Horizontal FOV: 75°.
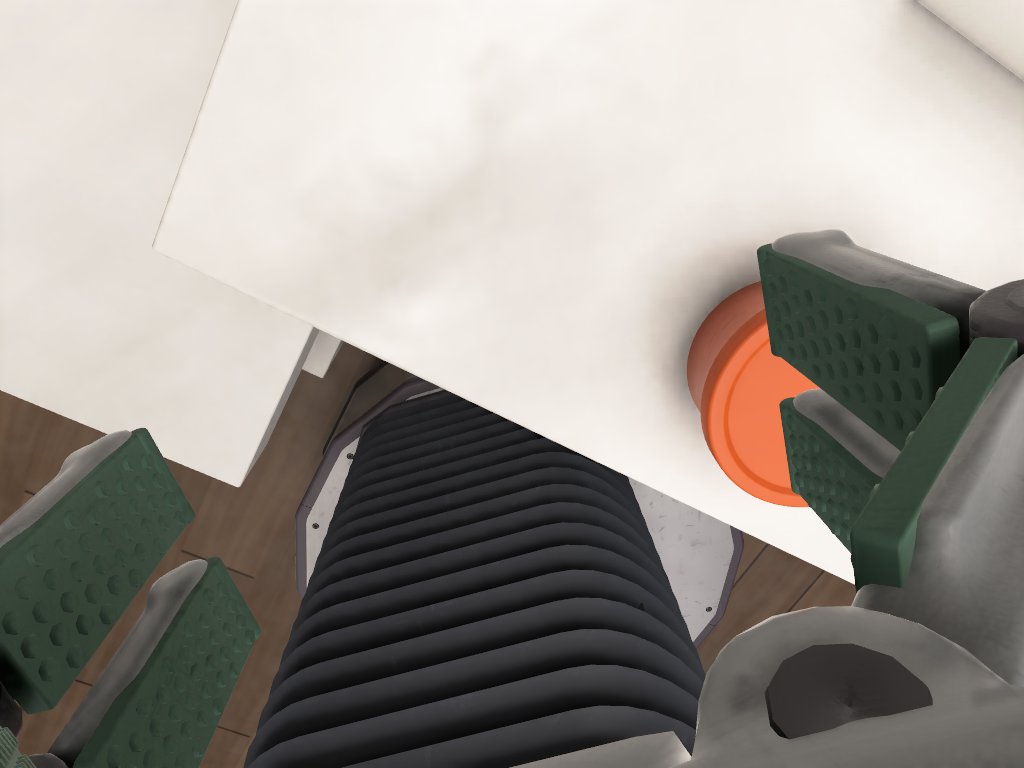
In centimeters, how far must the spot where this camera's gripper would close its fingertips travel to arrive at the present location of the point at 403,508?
45.8

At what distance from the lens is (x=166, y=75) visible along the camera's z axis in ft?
1.108

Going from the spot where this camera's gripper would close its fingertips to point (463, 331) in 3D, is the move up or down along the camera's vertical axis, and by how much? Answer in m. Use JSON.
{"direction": "up", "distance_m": 0.034}

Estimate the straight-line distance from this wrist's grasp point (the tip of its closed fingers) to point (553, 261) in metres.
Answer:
0.129

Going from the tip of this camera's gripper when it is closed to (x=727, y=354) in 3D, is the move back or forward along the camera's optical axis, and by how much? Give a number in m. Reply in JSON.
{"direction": "forward", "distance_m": 0.084}

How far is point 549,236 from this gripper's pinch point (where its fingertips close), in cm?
12.9

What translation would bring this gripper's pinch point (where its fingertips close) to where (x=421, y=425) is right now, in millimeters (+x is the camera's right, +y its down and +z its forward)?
(-91, 30, 588)

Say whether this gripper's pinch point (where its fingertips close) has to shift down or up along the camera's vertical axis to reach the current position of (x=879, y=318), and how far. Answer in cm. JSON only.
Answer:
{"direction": "up", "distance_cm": 2.2}

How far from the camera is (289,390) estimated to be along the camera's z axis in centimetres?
44.8

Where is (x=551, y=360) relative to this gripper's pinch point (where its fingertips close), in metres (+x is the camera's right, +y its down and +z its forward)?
(0.021, -0.023, 0.128)

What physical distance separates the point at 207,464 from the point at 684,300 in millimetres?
320

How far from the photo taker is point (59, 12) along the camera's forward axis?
32.5cm

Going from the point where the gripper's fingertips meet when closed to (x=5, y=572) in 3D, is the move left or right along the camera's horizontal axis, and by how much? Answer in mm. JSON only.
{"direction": "left", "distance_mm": 60}

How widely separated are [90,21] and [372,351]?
0.237 metres

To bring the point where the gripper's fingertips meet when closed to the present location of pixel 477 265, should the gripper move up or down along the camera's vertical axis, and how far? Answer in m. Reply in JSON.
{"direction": "up", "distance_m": 0.057}

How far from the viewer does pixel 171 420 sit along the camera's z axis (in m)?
0.411

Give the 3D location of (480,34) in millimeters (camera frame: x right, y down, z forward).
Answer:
(-10, -110, 212)

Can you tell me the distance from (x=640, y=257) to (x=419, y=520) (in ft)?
1.181

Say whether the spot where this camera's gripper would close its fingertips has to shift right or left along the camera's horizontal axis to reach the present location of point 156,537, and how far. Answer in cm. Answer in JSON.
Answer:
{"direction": "left", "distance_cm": 5.6}

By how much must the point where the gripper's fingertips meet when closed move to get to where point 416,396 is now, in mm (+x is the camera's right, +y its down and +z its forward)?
(-106, 1, 655)
